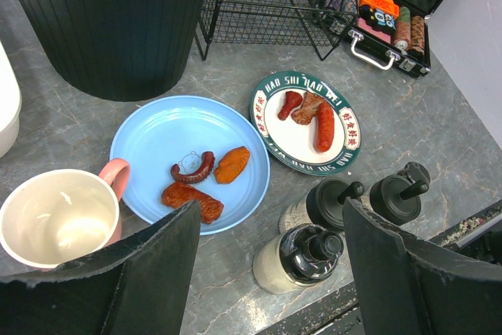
**To push the shaker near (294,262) closer to the pink handle, which way in the camera image should the gripper shove it, left or right?**
left

**Suppose I rotate this shot 90° counterclockwise to make it portrait. Will the shaker sit higher or lower in the frame than the pink-handled mug?**
higher

**If this photo were flipped upside down, would the shaker appear below the pink handle?**
no

**If the robot collected items in top-down order as shown in the photo, which of the pink handle or the shaker would be collected earlier?**
the pink handle

